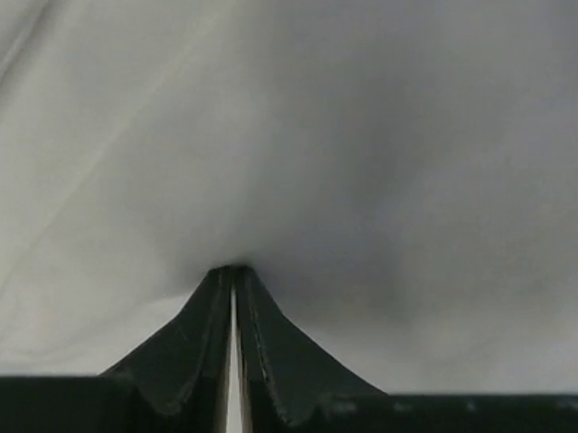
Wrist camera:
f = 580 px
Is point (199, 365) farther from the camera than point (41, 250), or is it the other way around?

point (41, 250)

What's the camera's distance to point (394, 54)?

about 10.6 cm

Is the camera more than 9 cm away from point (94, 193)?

yes

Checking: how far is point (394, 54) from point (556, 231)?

about 5.5 cm

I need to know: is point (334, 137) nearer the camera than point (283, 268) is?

yes

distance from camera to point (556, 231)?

about 12.8 cm

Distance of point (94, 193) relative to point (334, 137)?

about 6.1 cm

